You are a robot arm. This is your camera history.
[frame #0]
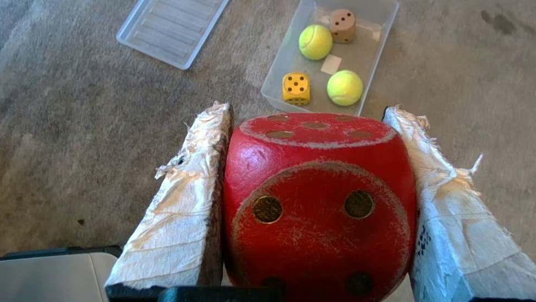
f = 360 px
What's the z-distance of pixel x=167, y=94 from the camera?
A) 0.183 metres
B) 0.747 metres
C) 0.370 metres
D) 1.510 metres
B
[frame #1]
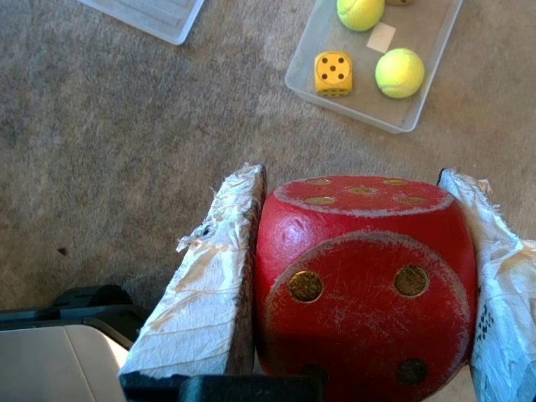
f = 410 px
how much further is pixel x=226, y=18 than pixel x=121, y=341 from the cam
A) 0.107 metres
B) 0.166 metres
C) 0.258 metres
C
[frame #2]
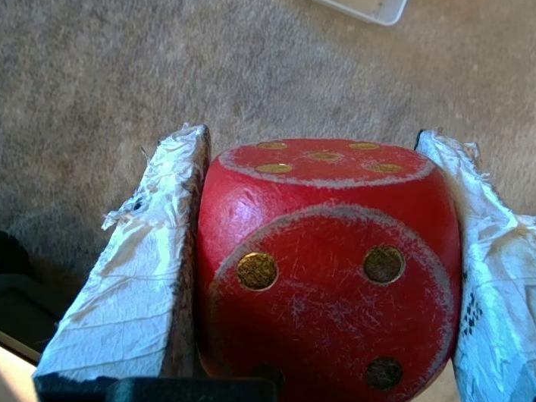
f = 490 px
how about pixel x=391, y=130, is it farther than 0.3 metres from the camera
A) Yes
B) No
A
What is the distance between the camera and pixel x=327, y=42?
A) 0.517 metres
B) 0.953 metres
A
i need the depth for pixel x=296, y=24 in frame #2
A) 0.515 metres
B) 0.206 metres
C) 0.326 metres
A
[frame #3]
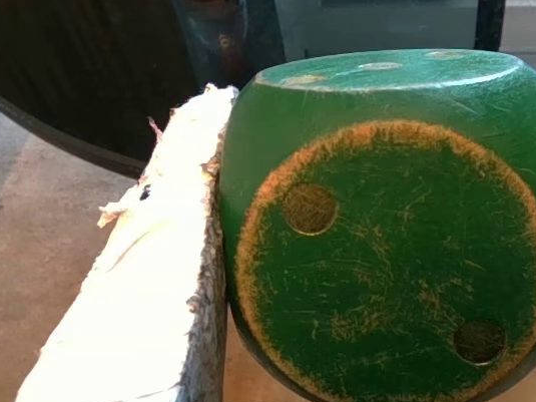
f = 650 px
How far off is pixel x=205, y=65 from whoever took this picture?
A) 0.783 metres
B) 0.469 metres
B
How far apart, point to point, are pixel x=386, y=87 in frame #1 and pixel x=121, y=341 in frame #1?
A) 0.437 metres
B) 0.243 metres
A
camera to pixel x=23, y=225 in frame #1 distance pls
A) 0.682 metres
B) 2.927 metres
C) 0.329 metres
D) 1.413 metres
A
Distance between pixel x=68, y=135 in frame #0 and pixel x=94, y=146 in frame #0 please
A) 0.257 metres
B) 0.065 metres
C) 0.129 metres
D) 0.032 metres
B
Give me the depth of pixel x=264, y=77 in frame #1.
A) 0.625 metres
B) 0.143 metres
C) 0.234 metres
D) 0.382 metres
A
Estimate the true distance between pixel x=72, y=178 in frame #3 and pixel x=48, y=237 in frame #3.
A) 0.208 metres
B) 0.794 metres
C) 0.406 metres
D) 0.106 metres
D
